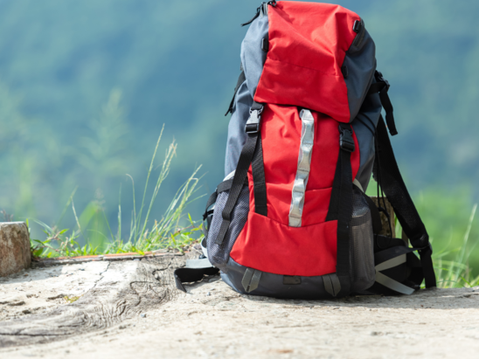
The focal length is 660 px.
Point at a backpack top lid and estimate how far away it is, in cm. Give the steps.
Pixel: (308, 57)
Opposite edges: (306, 107), (309, 2)
Span in pixels = sqrt((309 - 306)^2 + (107 - 2)^2) = 105 px
True span: about 22.2 cm
Depth = focal length * true span / span in pixels = 660 * 22.2 / 105 = 139.5 cm
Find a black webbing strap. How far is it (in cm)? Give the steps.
Pixel: (402, 200)
Opposite edges: (379, 118), (433, 286)
Span in pixels = sqrt((433 - 379)^2 + (286 - 118)^2) = 176 px
True span: about 40.1 cm
Depth = focal length * true span / span in pixels = 660 * 40.1 / 176 = 150.4 cm
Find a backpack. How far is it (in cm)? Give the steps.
Pixel: (308, 167)
Opposite edges: (303, 2), (314, 298)
Span in pixels = sqrt((314 - 303)^2 + (298 - 2)^2) = 296 px
True span: about 60.8 cm
Depth = focal length * true span / span in pixels = 660 * 60.8 / 296 = 135.6 cm
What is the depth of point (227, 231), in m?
1.33
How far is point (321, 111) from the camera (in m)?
1.36
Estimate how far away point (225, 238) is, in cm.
133.3
